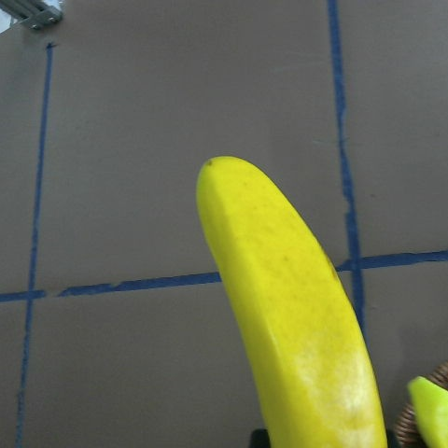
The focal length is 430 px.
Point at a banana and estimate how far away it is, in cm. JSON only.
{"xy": [306, 352], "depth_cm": 12.6}
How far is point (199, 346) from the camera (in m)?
0.416
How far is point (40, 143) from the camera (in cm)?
56.7
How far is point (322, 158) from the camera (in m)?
0.404
